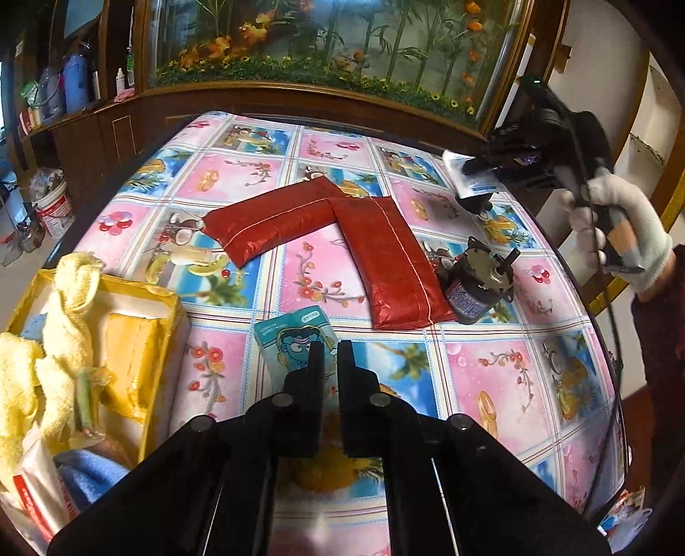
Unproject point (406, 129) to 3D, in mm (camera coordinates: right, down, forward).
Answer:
(376, -742, 1105)

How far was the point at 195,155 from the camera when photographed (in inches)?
13.55

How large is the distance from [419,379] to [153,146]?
526 millimetres

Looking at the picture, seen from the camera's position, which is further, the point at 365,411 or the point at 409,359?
the point at 409,359

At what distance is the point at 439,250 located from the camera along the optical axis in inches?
12.15

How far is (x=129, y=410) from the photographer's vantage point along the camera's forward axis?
4.75 inches

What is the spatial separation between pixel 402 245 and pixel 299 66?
1171 millimetres

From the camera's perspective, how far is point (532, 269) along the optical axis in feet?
1.090

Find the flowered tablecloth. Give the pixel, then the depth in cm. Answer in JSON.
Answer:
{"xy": [492, 377], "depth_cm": 20.8}

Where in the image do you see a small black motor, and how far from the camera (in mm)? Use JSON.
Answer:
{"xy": [475, 280], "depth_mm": 204}

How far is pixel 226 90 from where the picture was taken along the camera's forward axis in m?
0.892

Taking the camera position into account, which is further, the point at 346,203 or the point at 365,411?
the point at 346,203

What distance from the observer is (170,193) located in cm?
27.9

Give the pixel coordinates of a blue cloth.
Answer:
(92, 473)

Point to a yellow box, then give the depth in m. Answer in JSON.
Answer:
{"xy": [167, 308], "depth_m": 0.161}

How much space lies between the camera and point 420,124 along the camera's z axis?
108.1cm

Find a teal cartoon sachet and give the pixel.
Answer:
[296, 337]

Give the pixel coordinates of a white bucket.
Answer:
[53,210]

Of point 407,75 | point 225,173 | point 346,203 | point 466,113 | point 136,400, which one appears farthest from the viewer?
point 466,113

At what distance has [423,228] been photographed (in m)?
0.333

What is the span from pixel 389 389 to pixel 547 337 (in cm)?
25.0

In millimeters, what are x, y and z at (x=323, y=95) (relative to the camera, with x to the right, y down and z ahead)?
(-28, -822, 965)

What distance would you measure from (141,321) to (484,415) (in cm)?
28.3
